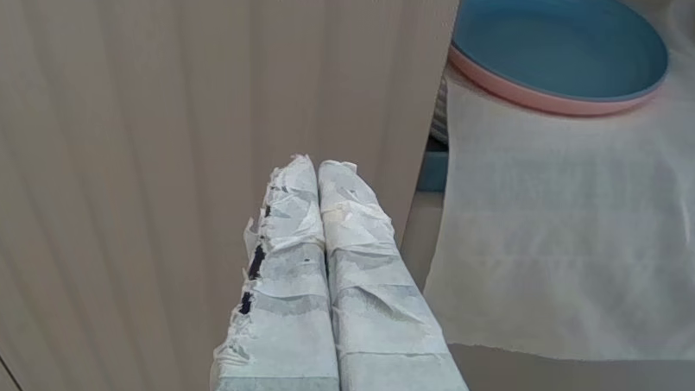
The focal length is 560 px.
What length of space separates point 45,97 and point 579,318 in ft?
1.666

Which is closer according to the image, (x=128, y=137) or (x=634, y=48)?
(x=128, y=137)

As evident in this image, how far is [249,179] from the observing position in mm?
403

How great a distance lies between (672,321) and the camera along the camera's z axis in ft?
1.888

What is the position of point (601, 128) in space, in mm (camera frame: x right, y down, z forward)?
(196, -52, 470)

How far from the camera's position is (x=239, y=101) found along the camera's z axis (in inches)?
14.11

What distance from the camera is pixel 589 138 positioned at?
466mm

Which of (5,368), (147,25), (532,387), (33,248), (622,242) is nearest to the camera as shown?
(147,25)

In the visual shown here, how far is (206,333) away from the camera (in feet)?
1.732

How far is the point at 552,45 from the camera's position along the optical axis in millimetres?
541

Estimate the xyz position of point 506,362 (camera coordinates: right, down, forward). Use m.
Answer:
(0.171, 0.183, 0.631)

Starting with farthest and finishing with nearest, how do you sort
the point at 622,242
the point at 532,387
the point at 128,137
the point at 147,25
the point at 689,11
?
the point at 532,387 → the point at 689,11 → the point at 622,242 → the point at 128,137 → the point at 147,25

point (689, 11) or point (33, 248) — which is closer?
point (33, 248)

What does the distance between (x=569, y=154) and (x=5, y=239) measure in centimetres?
45.7

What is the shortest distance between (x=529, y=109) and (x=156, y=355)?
0.416 meters

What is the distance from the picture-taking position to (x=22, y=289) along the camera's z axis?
1.533 ft

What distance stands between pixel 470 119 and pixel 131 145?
261 mm

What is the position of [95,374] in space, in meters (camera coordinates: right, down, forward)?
(-0.272, 0.193, 0.567)

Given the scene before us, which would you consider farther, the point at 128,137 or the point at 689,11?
the point at 689,11

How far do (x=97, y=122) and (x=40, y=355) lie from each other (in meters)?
0.320

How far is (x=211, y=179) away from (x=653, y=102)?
14.51 inches

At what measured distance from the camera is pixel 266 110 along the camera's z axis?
36.5 cm

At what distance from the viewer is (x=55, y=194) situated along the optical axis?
0.396 metres
